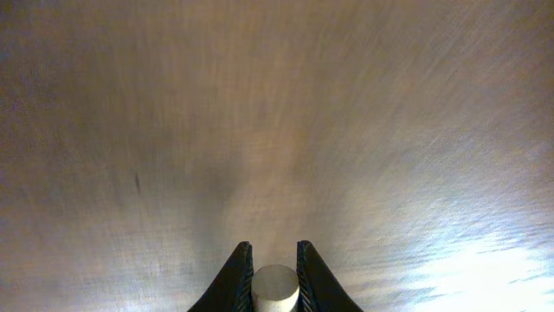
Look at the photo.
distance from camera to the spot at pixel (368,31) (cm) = 12.6
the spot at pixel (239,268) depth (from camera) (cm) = 7.4
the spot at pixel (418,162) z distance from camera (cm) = 13.0
